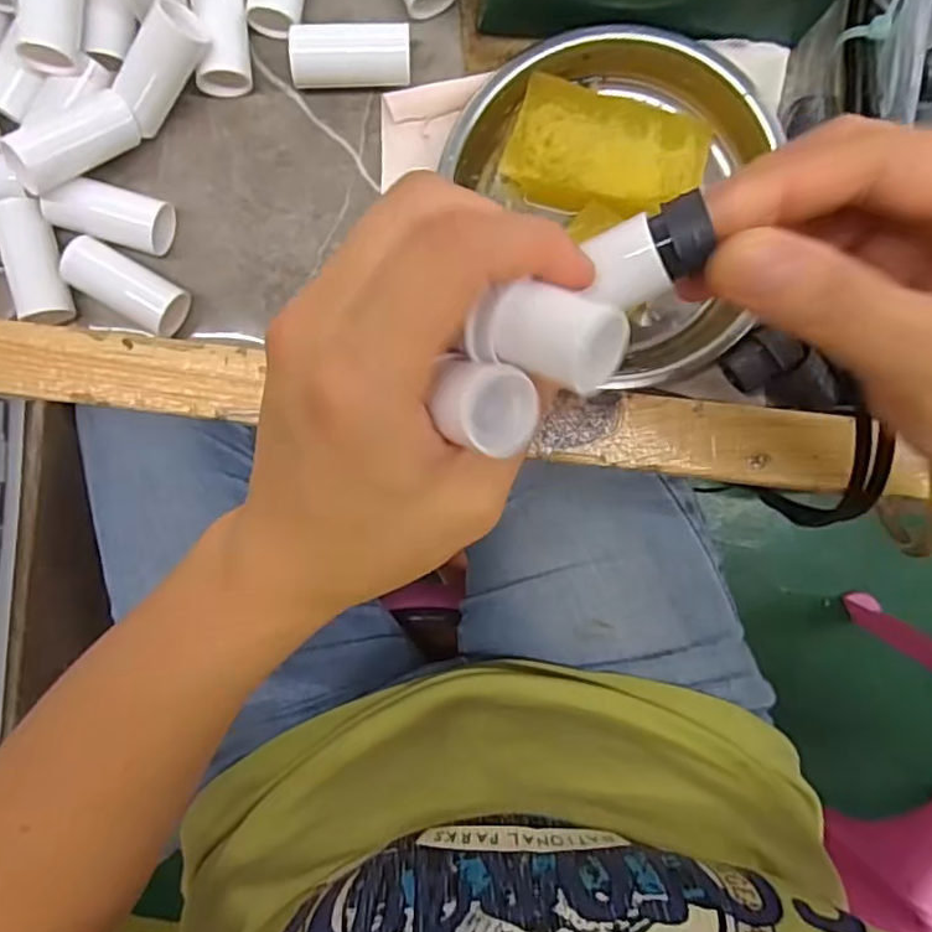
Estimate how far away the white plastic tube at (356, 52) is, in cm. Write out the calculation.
Endpoints: (288, 55), (410, 54)
Physical span ≈ 4.7 cm
Span in pixels = √((410 - 288)² + (55 - 54)²) = 122 px
Focal length ≈ 690 px
Depth = focal length · physical span / span in pixels = 690 · 4.7 / 122 = 26.6 cm
